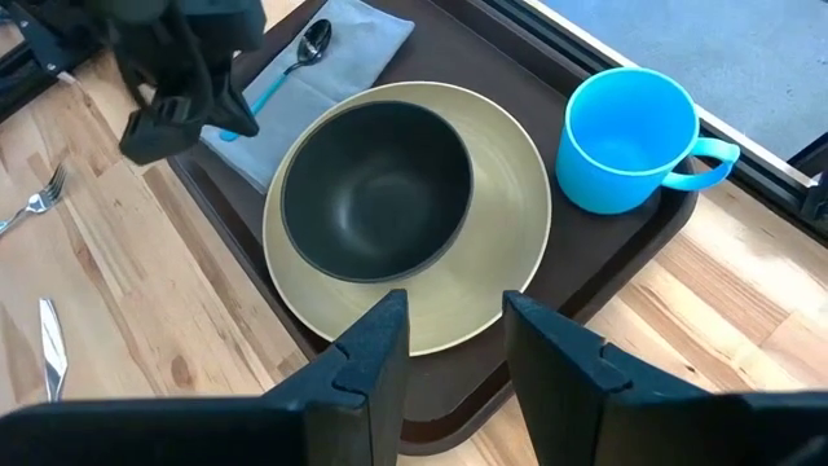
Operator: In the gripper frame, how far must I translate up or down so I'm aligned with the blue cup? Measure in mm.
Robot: Up by 21 mm.
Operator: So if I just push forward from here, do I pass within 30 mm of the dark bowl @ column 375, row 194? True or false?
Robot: False.
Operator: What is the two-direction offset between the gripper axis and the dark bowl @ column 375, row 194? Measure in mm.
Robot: Left by 53 mm, down by 42 mm.
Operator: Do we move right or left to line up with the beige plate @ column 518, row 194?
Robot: Right.
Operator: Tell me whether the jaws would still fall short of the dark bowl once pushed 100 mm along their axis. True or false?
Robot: True.
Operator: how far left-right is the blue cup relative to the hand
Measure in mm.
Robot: Right by 155 mm.
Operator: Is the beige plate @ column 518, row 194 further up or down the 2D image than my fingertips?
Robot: Up.
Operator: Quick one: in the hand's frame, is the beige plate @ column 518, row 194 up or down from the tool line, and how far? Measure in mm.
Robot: Down by 39 mm.
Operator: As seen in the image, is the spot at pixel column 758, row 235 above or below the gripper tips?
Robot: Above.
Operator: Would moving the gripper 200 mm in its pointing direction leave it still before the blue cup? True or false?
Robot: True.
